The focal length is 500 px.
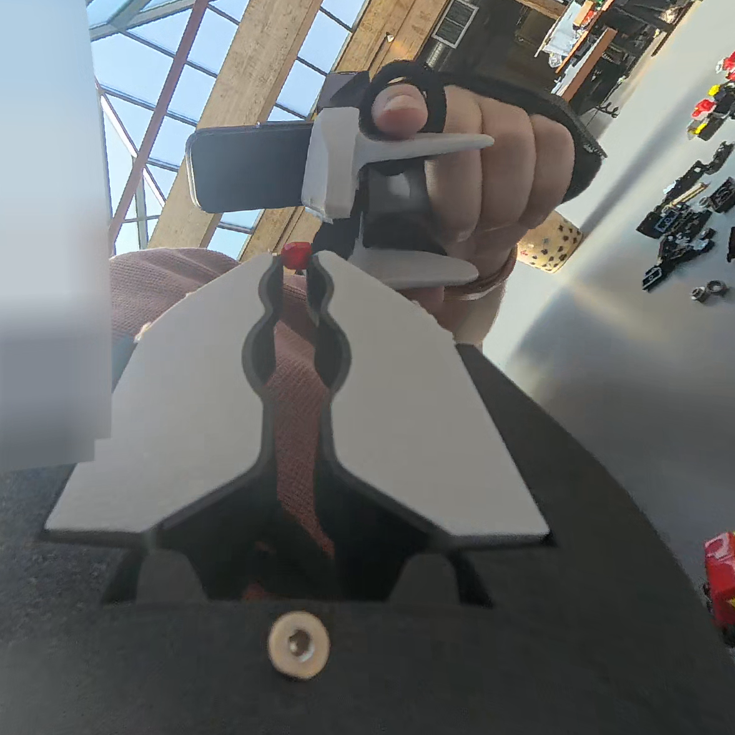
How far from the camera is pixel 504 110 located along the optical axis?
0.662ft

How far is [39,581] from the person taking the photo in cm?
5.7

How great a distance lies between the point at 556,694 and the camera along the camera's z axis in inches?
2.13

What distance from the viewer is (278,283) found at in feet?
0.382

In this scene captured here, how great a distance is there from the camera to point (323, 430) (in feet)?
0.262

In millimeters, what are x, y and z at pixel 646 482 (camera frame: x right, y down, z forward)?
(112, 44, 238)

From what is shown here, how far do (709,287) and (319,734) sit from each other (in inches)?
11.31

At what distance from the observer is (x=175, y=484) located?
0.068 metres

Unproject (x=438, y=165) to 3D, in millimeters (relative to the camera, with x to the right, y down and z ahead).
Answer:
(27, -82, 197)

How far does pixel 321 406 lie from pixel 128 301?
153 mm

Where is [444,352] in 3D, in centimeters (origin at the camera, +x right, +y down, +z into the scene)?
(1.3, -0.4, 9.7)

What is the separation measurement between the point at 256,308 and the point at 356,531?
48 mm

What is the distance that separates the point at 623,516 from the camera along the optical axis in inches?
2.95

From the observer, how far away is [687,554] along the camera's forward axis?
0.198 metres

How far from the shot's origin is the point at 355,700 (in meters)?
0.051
